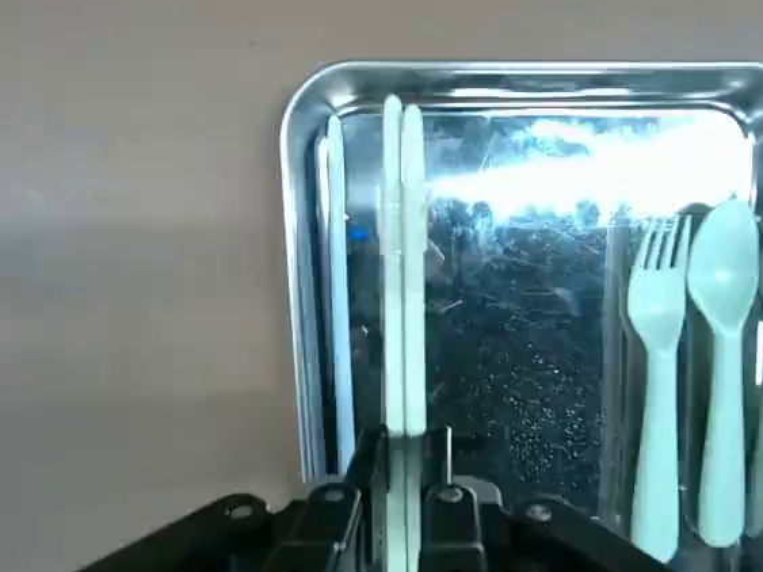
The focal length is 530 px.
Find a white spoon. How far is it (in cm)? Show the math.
Position in the image: (724, 256)
Edge pixels: (723, 203), (723, 546)
Span in pixels = 546 - 203 = 343 px
Real span ≈ 15.0 cm
Depth = focal length × real span / span in pixels = 530 × 15.0 / 343 = 23.2 cm
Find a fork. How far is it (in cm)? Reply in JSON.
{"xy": [657, 279], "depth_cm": 22.1}
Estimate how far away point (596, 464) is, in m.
0.23
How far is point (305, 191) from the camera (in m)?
0.20
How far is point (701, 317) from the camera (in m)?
0.23
